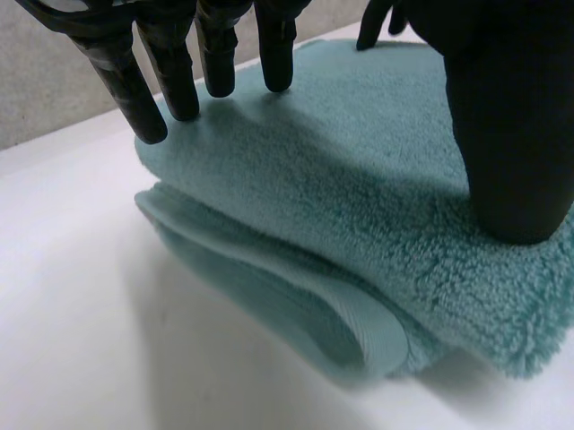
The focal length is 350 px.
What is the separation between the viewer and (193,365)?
190 mm

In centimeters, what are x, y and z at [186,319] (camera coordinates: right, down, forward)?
(-6.1, 6.1, 21.2)

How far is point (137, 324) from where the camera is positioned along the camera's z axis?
212 mm

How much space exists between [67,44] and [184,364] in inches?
21.09

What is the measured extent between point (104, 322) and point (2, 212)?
7.44 inches

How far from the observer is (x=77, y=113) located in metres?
0.55

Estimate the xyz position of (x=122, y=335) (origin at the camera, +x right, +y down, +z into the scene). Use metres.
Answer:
(-0.098, 0.070, 0.207)

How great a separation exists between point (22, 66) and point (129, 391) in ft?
1.73

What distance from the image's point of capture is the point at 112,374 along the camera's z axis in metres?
0.19

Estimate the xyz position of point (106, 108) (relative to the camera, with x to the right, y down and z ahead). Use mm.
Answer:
(-296, -178, 569)

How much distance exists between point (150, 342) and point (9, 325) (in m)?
0.10

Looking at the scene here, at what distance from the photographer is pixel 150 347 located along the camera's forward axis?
200 millimetres

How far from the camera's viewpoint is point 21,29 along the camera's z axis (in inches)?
18.87

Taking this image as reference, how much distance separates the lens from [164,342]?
0.20 meters

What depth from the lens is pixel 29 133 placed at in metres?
0.53

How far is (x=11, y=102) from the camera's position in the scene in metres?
0.50
